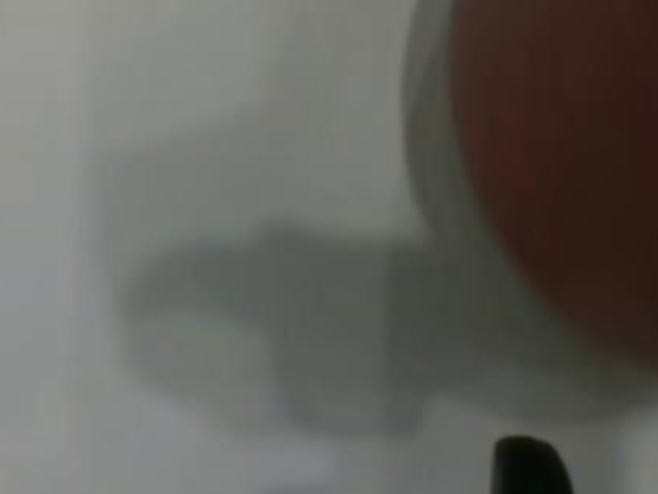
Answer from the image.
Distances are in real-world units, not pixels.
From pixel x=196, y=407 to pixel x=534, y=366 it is 6.1 cm.
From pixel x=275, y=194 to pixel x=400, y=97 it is 2.8 cm.
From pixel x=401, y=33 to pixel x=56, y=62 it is 6.0 cm.
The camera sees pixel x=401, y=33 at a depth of 17.2 cm.
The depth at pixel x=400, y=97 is 17.2 cm.
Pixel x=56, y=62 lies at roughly 17.1 cm from the camera.
